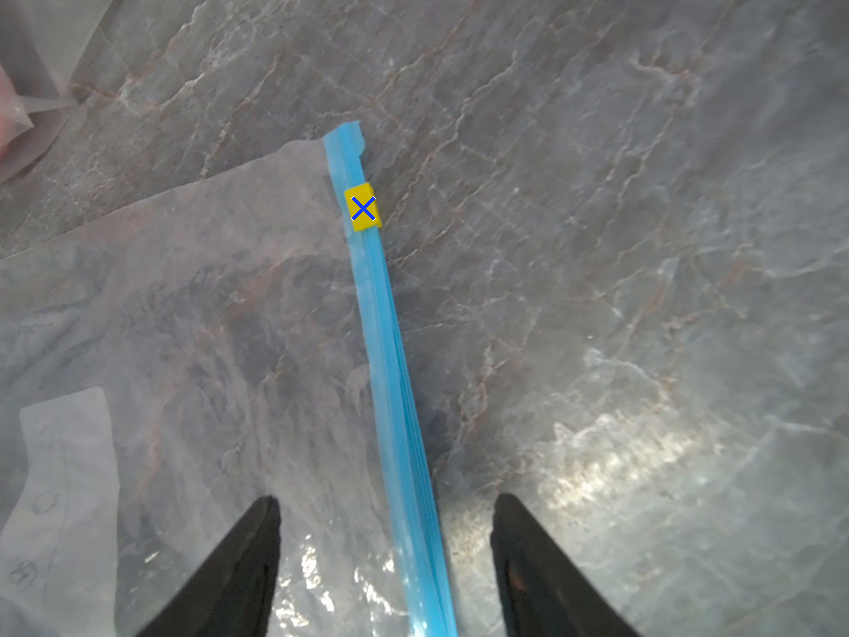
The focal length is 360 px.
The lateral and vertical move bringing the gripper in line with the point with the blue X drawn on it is 0.5 cm to the left and 6.2 cm up.
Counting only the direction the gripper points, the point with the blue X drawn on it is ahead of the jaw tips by 6.6 cm.
